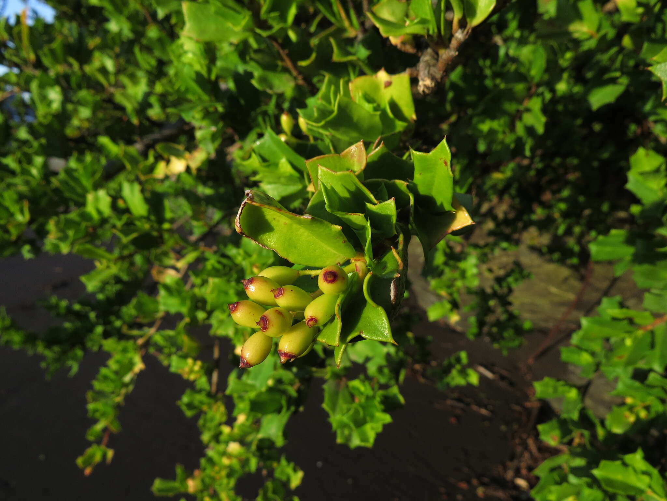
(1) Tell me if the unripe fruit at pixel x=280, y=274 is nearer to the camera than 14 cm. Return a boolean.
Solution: true
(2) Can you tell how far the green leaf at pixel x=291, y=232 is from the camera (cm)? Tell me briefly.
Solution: Somewhere near 10.4 cm.
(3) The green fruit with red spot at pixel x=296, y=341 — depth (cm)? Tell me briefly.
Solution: The depth is 9.3 cm.
